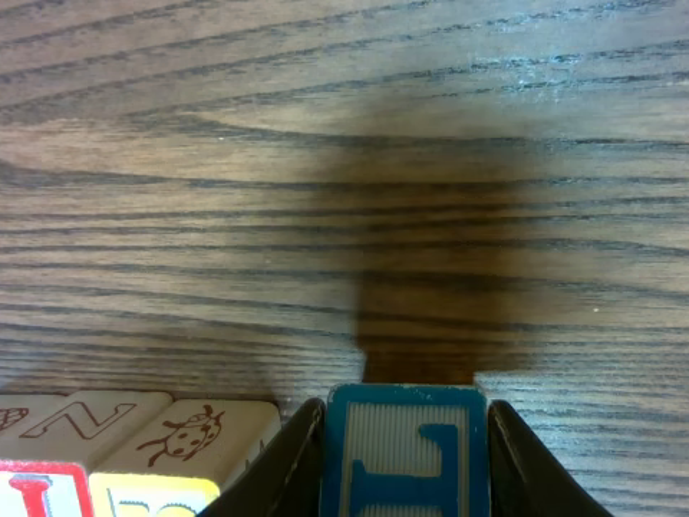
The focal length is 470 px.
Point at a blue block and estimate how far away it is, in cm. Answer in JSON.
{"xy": [406, 451], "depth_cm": 8.5}
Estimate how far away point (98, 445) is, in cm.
10.3
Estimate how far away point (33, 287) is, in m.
0.124
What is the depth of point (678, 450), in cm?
11.0
